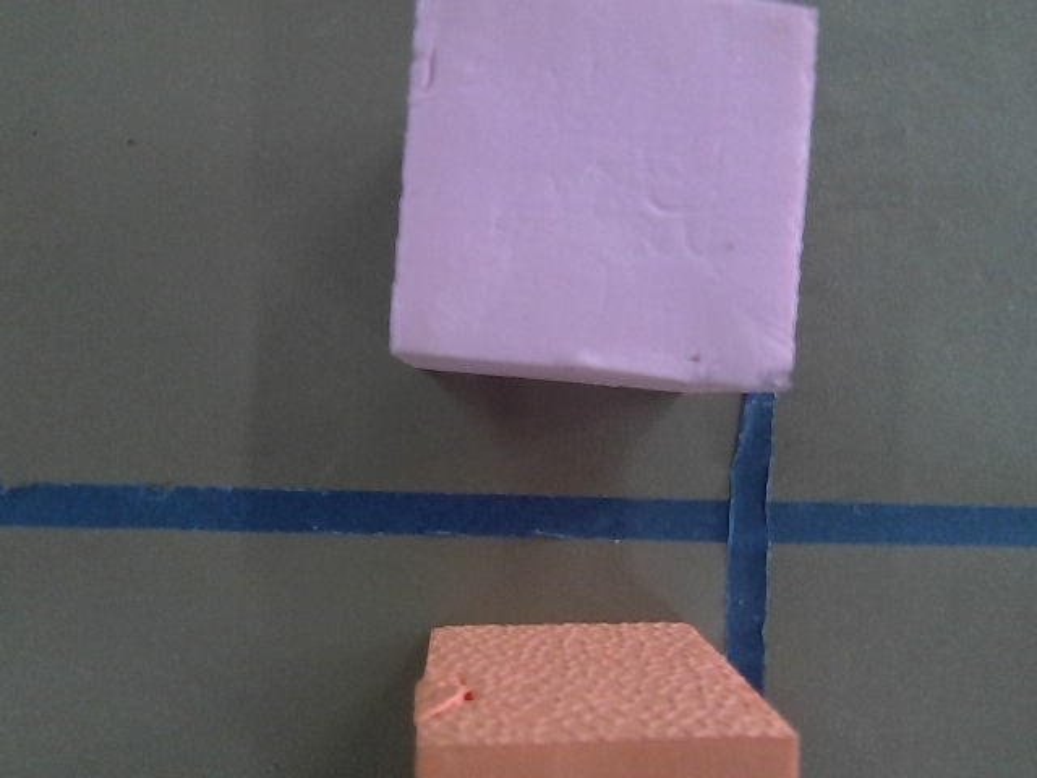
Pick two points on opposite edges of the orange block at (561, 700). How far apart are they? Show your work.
Actual span ≈ 6.0 cm
Edge pixels: (415, 700), (765, 700)
Apparent span = 765 − 415 = 350 px
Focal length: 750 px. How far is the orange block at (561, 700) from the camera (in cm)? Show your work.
Depth = focal length × actual span / apparent span = 750 × 6.0 / 350 = 12.9 cm
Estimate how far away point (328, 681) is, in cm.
16.7
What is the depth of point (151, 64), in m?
0.166
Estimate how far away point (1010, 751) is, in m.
0.179
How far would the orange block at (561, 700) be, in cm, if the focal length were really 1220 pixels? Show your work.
Depth = focal length × actual span / apparent span = 1220 × 6.0 / 350 = 20.9 cm
